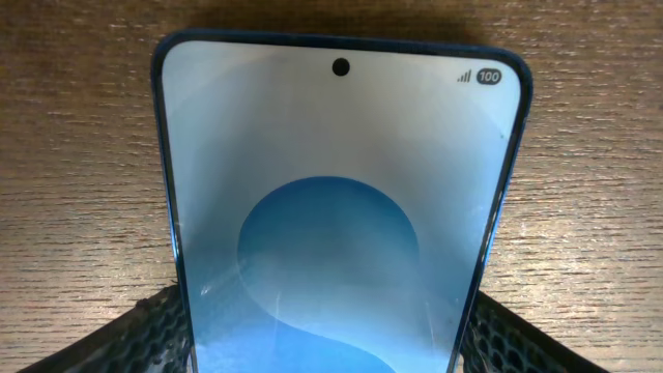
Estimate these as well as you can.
Camera-to-surface at column 515, row 52 range?
A) 73 millimetres B) 24 millimetres C) 42 millimetres D) 126 millimetres
Answer:
A
depth of the surface at column 324, row 33
A) 49 millimetres B) 24 millimetres C) 34 millimetres D) 72 millimetres
Answer:
D
In this picture, how far from the camera is the surface at column 73, row 201?
A) 88 millimetres B) 187 millimetres
Answer:
A
Tell me the distance between the surface at column 461, row 49 and the surface at column 154, row 258.
A) 92 millimetres B) 186 millimetres
Answer:
A
Calculate the distance from the surface at column 515, row 52 to the surface at column 168, row 150.
A) 78 millimetres B) 239 millimetres C) 136 millimetres
Answer:
A
What's the distance to the surface at column 434, row 240 from the camera position?
A) 10 millimetres B) 76 millimetres C) 39 millimetres D) 20 millimetres
Answer:
B
At what distance from the camera does the surface at column 168, row 150 appear?
A) 143 millimetres B) 70 millimetres C) 35 millimetres
Answer:
B
I'd like the distance from the camera to the surface at column 461, row 49.
A) 104 millimetres B) 64 millimetres
Answer:
B
